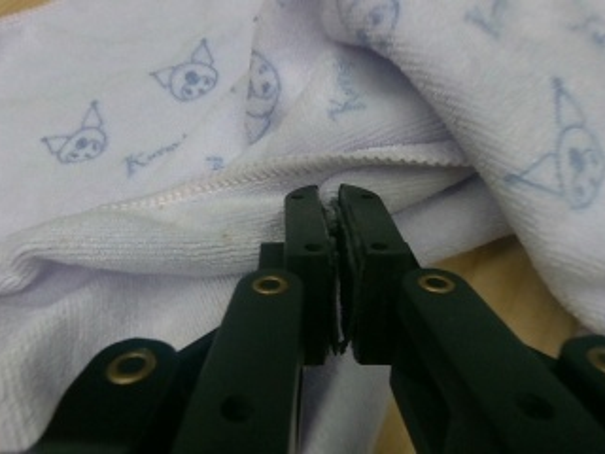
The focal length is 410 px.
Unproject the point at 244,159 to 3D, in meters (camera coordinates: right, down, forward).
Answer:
(-0.019, -0.022, 0.132)

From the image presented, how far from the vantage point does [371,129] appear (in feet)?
0.378

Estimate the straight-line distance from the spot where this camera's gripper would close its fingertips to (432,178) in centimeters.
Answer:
3.3

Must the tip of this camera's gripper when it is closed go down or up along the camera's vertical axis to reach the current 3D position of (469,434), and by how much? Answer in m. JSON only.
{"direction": "down", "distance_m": 0.025}

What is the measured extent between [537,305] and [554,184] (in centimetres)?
4.5

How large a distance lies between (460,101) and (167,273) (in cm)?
8.9

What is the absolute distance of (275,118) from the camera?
5.34 inches

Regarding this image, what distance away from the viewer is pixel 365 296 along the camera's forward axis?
0.269 feet

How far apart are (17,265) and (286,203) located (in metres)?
0.078

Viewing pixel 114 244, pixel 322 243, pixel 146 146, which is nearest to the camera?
pixel 322 243

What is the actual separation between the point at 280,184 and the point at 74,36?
14.8cm

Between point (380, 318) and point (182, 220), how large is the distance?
0.209ft

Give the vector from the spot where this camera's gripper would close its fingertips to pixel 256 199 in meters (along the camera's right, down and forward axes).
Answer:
(-0.023, -0.010, 0.007)

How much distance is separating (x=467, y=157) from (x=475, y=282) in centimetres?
4.0

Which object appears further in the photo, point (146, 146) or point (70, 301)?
point (146, 146)

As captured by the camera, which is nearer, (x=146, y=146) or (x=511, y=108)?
(x=511, y=108)

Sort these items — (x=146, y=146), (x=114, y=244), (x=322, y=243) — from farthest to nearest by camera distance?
(x=146, y=146) → (x=114, y=244) → (x=322, y=243)

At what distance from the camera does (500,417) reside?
4.9 centimetres

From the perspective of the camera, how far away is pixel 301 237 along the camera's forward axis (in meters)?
0.089

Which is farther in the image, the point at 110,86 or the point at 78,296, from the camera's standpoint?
the point at 110,86

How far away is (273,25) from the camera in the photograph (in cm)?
13.6

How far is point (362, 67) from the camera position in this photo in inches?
4.81

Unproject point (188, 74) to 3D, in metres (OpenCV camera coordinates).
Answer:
(-0.049, -0.066, 0.177)

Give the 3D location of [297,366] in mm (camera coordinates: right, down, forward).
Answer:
(-1, 20, 59)

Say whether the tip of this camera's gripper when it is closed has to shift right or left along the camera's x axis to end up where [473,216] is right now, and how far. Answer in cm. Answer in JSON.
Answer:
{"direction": "right", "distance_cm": 4.1}

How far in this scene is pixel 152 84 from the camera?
176 millimetres

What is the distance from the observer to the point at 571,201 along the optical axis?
0.328 ft
